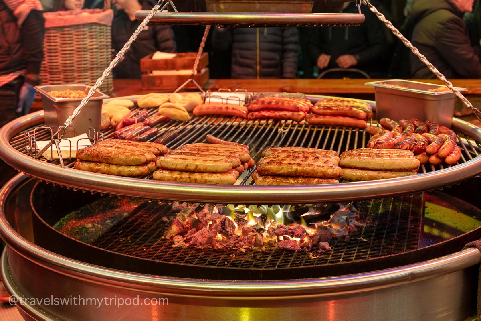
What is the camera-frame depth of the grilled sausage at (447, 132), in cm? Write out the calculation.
Edges: (438, 128), (456, 137)
Actual span across the line of sight ≈ 16.0 cm
Span in pixels = √((456 - 438)² + (137 - 128)²) = 20 px
Focal length ≈ 450 px
Depth = focal length × actual span / span in pixels = 450 × 16.0 / 20 = 360.0 cm
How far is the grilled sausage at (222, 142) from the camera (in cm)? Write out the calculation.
Edges: (205, 137), (249, 150)
Actual span across the line of sight ≈ 36.7 cm
Span in pixels = √((249 - 205)² + (150 - 137)²) = 46 px
Depth = focal length × actual span / span in pixels = 450 × 36.7 / 46 = 359.0 cm
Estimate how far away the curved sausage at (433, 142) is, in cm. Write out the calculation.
Edges: (431, 133), (431, 155)
Actual span across the line of sight ≈ 15.4 cm
Span in pixels = 155 - 133 = 22 px
Depth = focal length × actual span / span in pixels = 450 × 15.4 / 22 = 315.0 cm
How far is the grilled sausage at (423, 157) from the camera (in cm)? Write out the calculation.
Edges: (415, 156), (430, 156)
Actual span across the line of sight ≈ 10.7 cm
Span in pixels = 430 - 415 = 15 px
Depth = focal length × actual span / span in pixels = 450 × 10.7 / 15 = 321.0 cm
